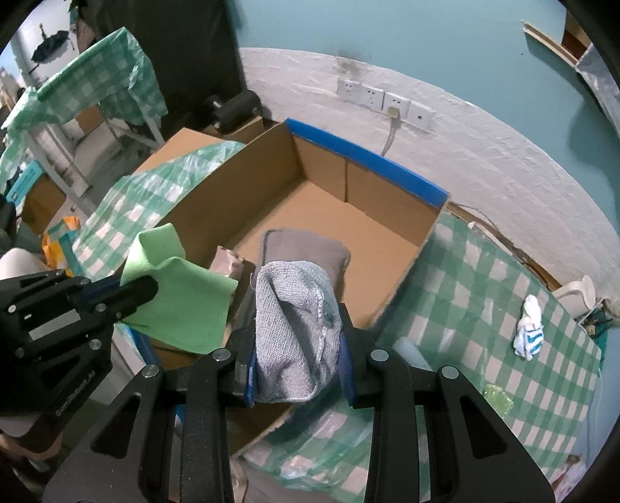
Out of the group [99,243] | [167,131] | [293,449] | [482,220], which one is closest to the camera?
[293,449]

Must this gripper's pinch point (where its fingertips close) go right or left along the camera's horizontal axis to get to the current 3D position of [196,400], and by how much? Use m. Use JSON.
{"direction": "left", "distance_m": 0.031}

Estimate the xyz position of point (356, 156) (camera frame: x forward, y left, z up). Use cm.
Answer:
(25.3, -6.4, 10.7)

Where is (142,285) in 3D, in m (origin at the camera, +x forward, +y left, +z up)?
(0.133, 0.104, -0.023)

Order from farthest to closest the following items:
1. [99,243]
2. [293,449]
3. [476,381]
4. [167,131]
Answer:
[167,131] > [99,243] > [476,381] > [293,449]

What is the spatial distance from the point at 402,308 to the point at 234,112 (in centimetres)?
96.2

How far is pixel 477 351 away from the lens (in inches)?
9.48

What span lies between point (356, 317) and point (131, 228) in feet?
1.412

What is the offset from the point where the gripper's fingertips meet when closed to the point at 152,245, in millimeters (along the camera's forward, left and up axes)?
(21, 108, 41)

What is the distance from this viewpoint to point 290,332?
8.5 cm

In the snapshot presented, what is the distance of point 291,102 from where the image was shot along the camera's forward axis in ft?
2.875

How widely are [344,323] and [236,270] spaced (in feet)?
0.672

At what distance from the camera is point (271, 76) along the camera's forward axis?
806 mm

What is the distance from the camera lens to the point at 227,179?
0.915 feet

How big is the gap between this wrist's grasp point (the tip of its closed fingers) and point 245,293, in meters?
0.174

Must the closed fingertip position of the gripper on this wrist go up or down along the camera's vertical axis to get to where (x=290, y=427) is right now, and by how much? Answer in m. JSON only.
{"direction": "down", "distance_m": 0.159}

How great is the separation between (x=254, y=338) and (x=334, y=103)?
2.961 ft

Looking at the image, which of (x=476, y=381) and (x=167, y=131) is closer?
(x=476, y=381)

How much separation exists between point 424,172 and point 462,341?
68.9cm

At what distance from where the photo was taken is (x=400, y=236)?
304 millimetres

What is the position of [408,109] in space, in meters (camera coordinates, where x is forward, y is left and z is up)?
(0.601, -0.339, 0.444)

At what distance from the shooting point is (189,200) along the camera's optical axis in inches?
9.93

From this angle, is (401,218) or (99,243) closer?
(401,218)

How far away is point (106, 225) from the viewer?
0.384 meters

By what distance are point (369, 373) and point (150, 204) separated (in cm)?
48.2

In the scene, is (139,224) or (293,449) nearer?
(293,449)

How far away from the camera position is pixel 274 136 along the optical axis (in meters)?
0.291
